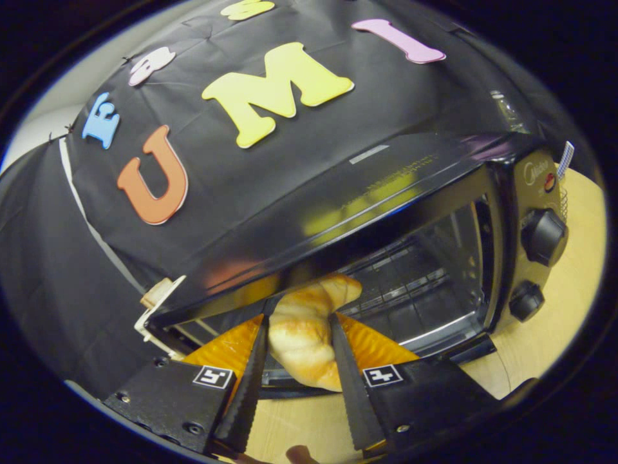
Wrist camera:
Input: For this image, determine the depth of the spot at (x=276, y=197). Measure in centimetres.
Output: 49 cm
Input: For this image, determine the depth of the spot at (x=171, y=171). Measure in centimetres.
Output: 47 cm
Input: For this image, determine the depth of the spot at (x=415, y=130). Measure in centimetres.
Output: 39 cm
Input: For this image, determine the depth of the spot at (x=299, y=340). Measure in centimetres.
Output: 11 cm
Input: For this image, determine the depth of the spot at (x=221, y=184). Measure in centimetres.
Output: 48 cm
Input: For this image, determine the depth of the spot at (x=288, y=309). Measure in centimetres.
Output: 13 cm
